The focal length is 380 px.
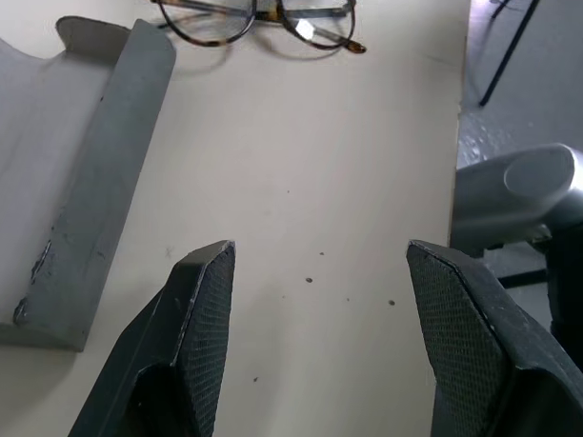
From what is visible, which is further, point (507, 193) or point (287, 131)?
point (507, 193)

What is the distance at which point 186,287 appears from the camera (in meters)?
0.073

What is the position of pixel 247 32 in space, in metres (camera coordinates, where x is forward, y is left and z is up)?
(0.219, 0.026, 0.109)

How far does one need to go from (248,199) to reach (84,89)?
106 mm

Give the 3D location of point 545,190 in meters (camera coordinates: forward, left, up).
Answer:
(0.342, -0.232, 0.025)

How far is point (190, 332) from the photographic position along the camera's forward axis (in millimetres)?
66

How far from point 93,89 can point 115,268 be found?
10.2 cm

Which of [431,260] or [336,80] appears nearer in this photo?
[431,260]

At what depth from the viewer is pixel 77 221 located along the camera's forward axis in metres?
0.127

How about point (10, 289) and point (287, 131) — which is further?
point (287, 131)

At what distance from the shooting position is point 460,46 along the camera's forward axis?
23.5 cm

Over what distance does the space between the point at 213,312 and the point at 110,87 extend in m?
0.115

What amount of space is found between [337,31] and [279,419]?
0.692 ft

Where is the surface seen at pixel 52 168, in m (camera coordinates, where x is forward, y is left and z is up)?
(0.165, 0.107, 0.023)

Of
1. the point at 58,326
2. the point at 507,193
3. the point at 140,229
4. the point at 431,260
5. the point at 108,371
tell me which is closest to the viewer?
the point at 108,371

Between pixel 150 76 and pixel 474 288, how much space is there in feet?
0.528

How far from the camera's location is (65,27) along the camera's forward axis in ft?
0.601

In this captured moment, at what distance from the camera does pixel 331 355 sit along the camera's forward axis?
0.136 m

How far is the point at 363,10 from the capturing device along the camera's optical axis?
24.1cm

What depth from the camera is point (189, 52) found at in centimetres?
20.6

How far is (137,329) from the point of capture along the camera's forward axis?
2.68 inches

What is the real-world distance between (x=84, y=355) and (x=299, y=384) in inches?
2.98

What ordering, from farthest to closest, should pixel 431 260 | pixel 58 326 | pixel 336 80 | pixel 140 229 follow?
pixel 336 80, pixel 140 229, pixel 58 326, pixel 431 260
